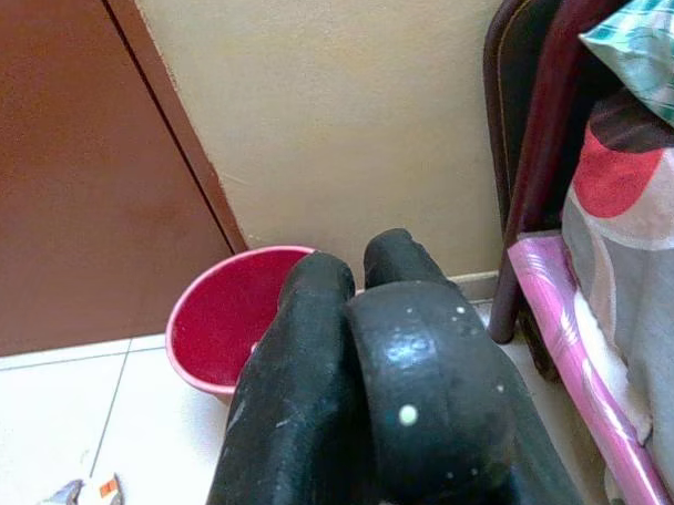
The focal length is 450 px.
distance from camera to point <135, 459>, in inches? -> 32.9 in, roughly.
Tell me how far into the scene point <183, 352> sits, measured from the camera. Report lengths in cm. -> Maybe 67.9 cm.
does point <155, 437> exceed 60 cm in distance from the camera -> Yes
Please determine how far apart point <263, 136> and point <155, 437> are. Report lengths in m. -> I get 0.609 m.
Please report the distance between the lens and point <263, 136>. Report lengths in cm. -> Roughly 64.4 cm.
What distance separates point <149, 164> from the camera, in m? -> Depth: 0.677 m.
